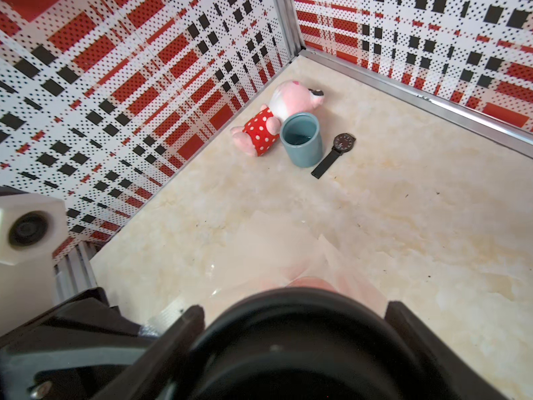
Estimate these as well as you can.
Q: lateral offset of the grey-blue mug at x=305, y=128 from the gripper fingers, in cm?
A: The lateral shift required before the jaws line up with the grey-blue mug at x=305, y=128 is 2 cm right.
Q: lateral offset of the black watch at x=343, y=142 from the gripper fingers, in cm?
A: The lateral shift required before the jaws line up with the black watch at x=343, y=142 is 10 cm right.
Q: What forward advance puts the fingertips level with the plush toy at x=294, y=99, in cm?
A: The approach-axis offset between the TCP and the plush toy at x=294, y=99 is 41 cm.
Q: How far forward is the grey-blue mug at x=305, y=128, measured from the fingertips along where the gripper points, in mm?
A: Measured along the approach axis, the fingertips are short of the grey-blue mug at x=305, y=128 by 391 mm.
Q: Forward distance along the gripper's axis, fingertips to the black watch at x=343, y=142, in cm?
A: Measured along the approach axis, the fingertips are short of the black watch at x=343, y=142 by 39 cm.
